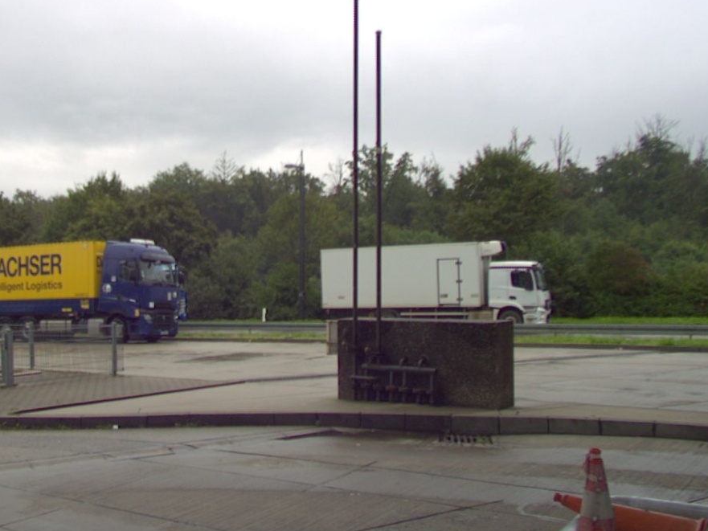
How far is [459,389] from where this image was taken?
33.6 feet

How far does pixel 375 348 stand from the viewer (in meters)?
10.7

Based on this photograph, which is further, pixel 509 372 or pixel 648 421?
pixel 509 372

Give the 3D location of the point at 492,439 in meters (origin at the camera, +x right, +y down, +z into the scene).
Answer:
(1.48, 1.87, 9.33)

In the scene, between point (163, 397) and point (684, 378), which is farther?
point (684, 378)

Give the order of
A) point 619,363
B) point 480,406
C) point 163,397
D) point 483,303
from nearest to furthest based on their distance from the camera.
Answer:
point 480,406 → point 163,397 → point 619,363 → point 483,303

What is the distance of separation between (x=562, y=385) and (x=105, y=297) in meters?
19.9

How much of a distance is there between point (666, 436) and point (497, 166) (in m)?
38.8

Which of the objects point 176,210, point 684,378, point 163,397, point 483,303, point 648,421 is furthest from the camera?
point 176,210

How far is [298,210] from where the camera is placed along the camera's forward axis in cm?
4904

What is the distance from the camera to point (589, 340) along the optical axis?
89.4 ft

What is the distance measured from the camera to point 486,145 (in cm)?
4806

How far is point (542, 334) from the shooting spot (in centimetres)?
2993

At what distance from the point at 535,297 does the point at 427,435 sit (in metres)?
28.1

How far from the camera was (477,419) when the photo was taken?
9.56 meters

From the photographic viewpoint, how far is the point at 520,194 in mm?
45723

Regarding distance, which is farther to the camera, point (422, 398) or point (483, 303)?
point (483, 303)

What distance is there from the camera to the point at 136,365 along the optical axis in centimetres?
1947

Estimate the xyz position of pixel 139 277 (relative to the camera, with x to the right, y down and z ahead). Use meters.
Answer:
(-8.10, 0.41, 29.70)

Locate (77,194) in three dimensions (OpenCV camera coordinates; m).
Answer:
(-18.73, -4.78, 52.56)

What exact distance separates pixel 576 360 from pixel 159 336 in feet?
49.7

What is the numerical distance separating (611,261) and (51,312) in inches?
1120

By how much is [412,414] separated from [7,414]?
16.2ft
